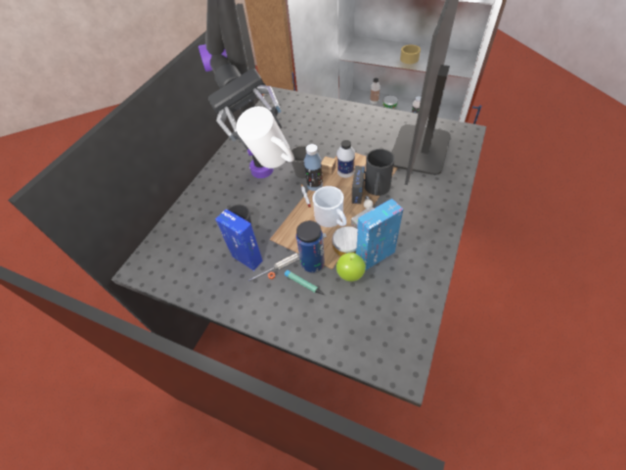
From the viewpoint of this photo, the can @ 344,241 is 0.987m away.
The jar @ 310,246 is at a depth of 0.872m.
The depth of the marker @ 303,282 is 0.947m.
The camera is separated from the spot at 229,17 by 0.761m.
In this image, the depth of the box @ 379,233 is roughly 0.869m.
